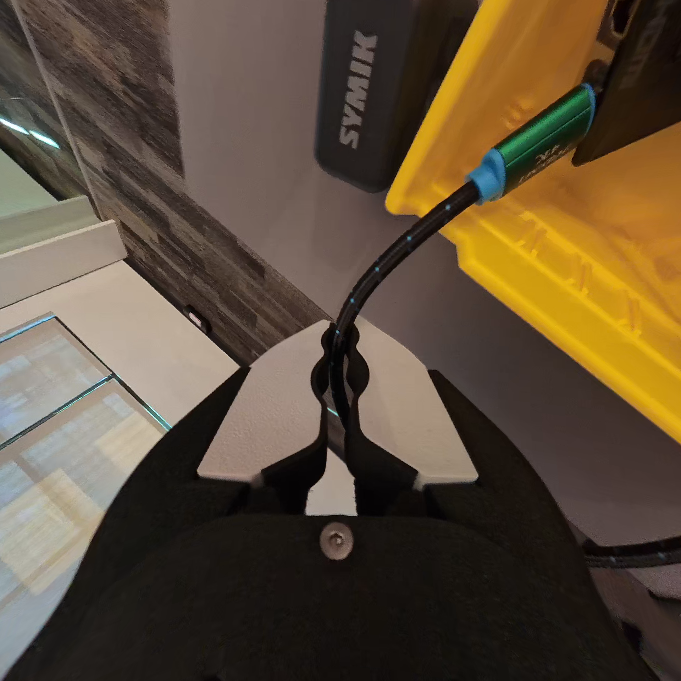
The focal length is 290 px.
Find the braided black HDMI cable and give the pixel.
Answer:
(383, 258)

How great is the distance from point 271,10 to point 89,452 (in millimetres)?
2636

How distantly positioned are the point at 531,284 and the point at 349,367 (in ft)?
0.236

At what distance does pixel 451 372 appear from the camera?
0.267m

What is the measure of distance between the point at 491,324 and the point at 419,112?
0.487 feet

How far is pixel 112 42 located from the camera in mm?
1242

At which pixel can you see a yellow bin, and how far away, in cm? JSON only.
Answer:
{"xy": [552, 258], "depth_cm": 11.3}

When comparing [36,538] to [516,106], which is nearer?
[516,106]

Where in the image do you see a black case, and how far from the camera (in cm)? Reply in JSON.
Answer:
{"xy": [353, 95], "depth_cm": 12.6}

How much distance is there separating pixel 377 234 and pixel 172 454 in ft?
0.676

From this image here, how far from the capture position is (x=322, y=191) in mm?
232

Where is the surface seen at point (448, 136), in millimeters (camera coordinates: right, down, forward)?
(34, -64, 90)

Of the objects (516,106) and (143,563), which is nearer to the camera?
(143,563)

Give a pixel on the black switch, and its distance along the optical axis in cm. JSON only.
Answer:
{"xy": [641, 92], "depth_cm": 7.9}

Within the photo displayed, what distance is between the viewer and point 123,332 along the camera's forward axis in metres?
2.361

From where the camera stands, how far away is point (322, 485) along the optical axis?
226.5cm

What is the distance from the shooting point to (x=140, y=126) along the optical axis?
4.807 feet

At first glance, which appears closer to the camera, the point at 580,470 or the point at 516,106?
the point at 516,106

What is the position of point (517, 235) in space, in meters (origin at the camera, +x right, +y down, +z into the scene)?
(0.070, -0.041, 0.113)

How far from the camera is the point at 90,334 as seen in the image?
2.276 m

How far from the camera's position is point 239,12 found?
0.189 meters
